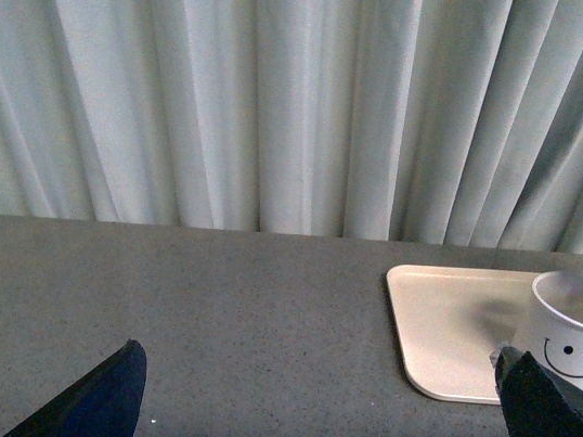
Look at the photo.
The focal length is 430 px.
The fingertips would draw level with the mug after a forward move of 19.6 centimeters.
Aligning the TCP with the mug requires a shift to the right.
